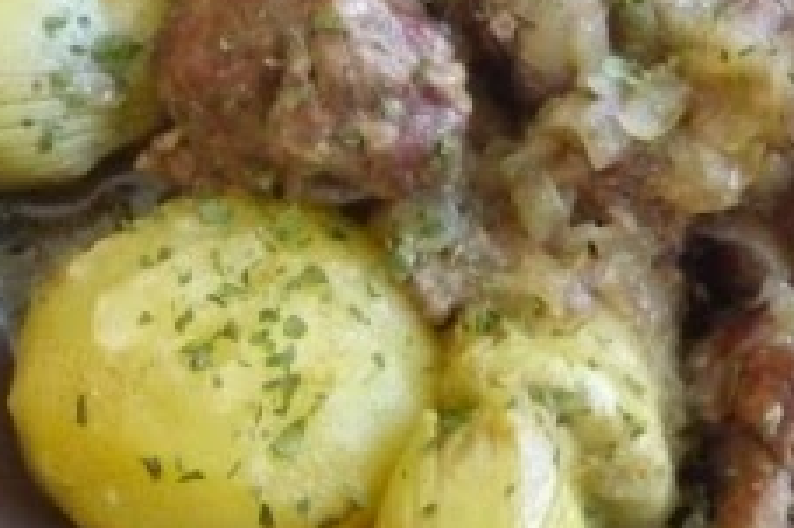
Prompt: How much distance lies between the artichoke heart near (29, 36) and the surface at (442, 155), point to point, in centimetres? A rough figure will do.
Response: 6 centimetres

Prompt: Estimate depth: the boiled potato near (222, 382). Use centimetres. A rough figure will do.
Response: It's 44 centimetres away.

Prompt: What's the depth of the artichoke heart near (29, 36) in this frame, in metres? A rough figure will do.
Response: It's about 0.47 metres away.

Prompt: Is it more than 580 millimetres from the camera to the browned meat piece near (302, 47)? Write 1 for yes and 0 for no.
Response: 0

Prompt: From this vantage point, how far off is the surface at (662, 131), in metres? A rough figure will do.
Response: Depth: 0.46 metres.

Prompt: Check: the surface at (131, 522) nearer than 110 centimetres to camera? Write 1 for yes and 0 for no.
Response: 1

